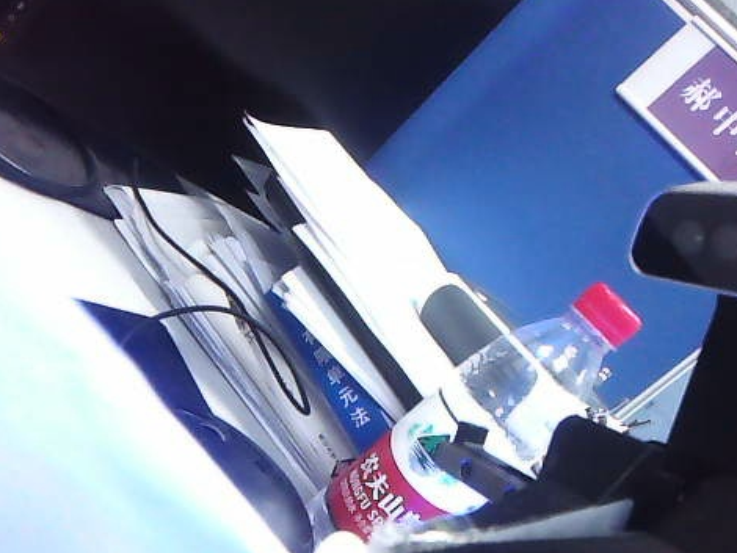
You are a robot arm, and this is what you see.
between point <72, 11> and point <251, 448> which is further from camera
Tell me briefly. -> For point <72, 11> versus point <251, 448>, the deeper object is point <72, 11>.
Does the camera see point <190, 425> at a greater distance than point <152, 325>? -> no
Tell me the distance between the camera and point <424, 328>. Use a full sentence. -> As far as I can tell, point <424, 328> is 48.1 cm from the camera.
Point <673, 249> and point <690, 495>: which of them is farther from the lens? Use a full sentence. -> Between point <673, 249> and point <690, 495>, the one lying at greater depth is point <673, 249>.
